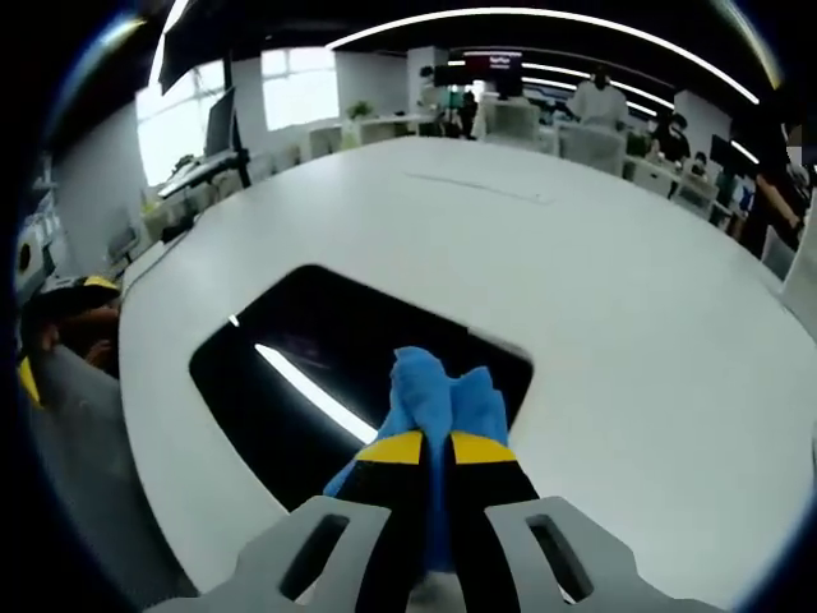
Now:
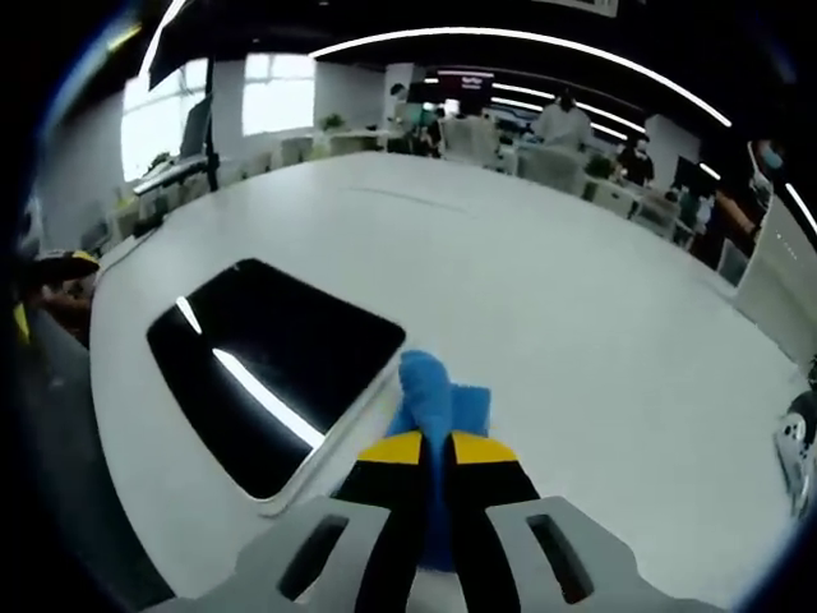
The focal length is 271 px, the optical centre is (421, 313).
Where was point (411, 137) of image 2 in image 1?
[442, 120]
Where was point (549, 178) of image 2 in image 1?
[591, 159]
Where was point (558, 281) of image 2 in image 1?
[642, 285]
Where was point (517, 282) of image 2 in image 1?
[608, 289]
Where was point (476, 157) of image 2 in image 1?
[515, 139]
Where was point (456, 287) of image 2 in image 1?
[552, 298]
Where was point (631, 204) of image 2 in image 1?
[670, 185]
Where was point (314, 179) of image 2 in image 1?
[351, 168]
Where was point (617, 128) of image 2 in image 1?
[647, 104]
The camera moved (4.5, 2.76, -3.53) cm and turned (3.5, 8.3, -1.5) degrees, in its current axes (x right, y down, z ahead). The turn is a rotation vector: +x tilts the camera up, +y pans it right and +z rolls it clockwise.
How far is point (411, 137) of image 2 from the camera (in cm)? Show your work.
In image 1: (442, 120)
Lens distortion: too large to triangulate
Depth by eye: about 348.1 cm
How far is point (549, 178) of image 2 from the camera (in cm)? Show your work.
In image 1: (591, 159)
Lens distortion: too large to triangulate
Depth by eye: about 134.3 cm
